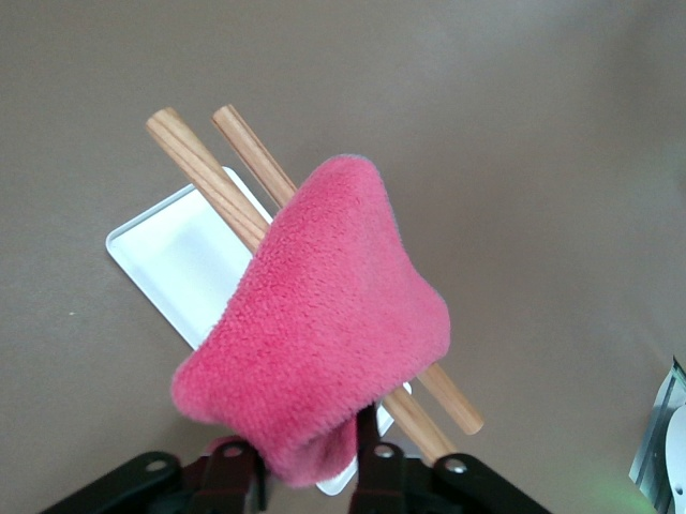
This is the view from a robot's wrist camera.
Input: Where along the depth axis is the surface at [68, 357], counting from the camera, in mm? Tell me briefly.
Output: The z-distance from the camera to the surface at [68, 357] is 246mm.
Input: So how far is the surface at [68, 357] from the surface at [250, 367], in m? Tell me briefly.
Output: A string stretched from the surface at [68, 357] to the surface at [250, 367] would measure 0.182m.
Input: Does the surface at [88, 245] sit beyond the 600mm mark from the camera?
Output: no
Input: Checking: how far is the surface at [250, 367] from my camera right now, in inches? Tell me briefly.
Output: Along the camera's viewing axis, the surface at [250, 367] is 5.1in out.
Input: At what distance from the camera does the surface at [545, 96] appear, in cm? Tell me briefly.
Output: The distance between the lens and the surface at [545, 96] is 55.7cm.
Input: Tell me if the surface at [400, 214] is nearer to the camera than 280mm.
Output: no
